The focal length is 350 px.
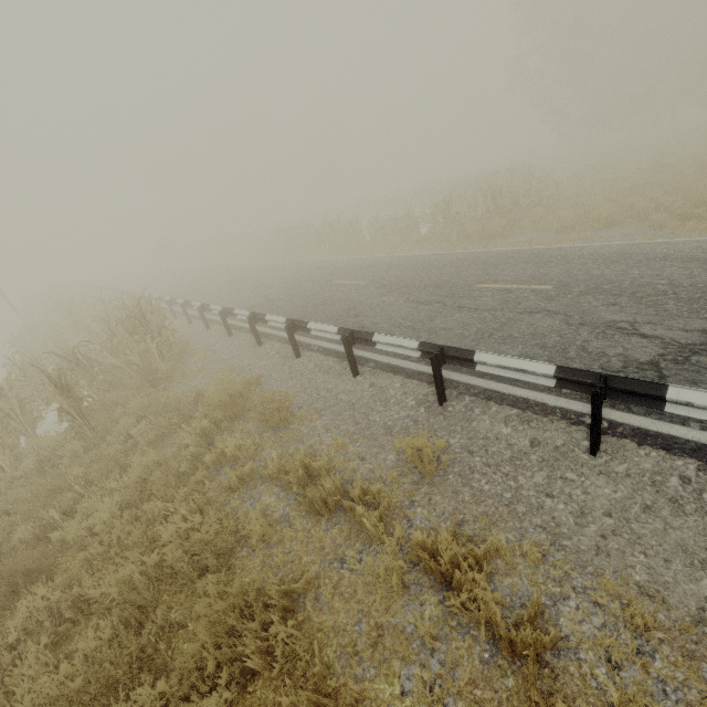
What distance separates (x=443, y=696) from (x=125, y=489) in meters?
4.85

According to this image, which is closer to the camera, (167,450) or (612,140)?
(167,450)

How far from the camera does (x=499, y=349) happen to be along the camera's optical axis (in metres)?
6.02

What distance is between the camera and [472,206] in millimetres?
15773

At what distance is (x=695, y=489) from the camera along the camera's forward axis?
3314mm

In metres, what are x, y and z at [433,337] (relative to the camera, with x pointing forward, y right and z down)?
(7.08, 1.60, -0.32)

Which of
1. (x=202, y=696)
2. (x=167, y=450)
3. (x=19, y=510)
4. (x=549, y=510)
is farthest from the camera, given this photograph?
(x=167, y=450)

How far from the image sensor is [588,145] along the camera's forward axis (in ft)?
113

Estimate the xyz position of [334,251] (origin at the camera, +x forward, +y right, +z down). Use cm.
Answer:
(2053, -112, -593)

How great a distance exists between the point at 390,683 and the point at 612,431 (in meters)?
3.44

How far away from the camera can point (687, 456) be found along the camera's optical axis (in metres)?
3.58

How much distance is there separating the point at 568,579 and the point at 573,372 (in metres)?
2.06

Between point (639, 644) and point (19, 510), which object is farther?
point (19, 510)

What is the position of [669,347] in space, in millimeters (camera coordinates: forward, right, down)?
(4871, 4361, -84)

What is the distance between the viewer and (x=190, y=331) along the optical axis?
43.4 ft

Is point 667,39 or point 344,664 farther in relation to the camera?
point 667,39

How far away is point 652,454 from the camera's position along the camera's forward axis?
12.2ft

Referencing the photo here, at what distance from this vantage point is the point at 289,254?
82.6 feet

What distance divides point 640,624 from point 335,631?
234cm

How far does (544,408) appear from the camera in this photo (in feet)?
15.3

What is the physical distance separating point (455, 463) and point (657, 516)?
74.6 inches

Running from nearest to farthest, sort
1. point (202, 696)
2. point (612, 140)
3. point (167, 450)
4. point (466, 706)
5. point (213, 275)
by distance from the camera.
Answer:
point (466, 706) < point (202, 696) < point (167, 450) < point (213, 275) < point (612, 140)
